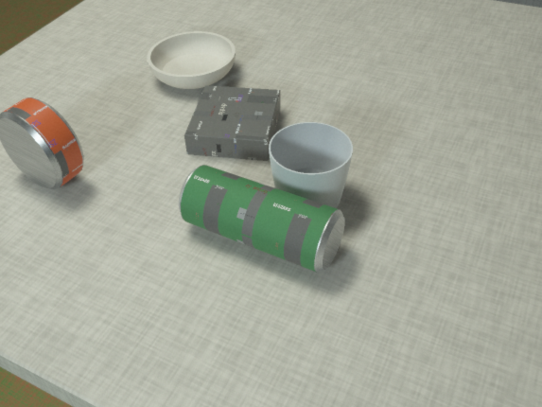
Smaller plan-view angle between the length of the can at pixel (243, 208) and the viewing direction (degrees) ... 62°
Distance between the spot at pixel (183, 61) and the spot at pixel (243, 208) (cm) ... 31.4cm
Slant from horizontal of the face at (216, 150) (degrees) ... 90°
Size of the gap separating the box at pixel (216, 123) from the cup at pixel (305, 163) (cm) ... 3.0cm
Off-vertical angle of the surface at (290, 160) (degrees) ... 8°
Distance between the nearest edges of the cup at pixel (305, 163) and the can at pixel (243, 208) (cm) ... 0.7cm
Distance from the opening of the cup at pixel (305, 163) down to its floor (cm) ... 4.9cm
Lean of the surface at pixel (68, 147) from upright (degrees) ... 16°
